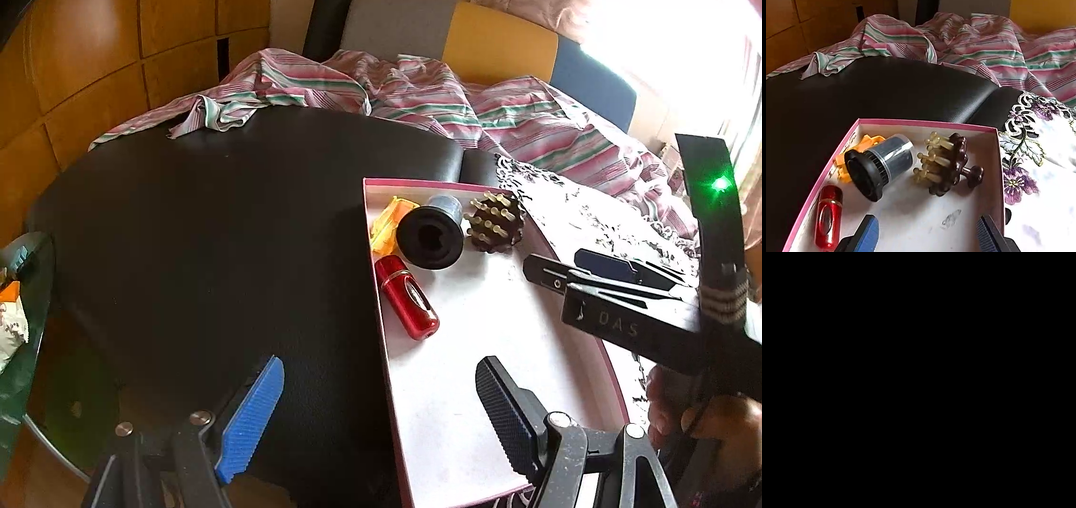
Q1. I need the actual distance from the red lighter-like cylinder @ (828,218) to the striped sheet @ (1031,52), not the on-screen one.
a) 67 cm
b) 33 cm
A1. a) 67 cm

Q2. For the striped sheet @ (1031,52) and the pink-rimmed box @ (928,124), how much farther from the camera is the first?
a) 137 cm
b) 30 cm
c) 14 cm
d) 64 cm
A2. b) 30 cm

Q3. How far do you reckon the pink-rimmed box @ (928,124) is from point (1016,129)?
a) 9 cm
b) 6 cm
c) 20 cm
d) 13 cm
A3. d) 13 cm

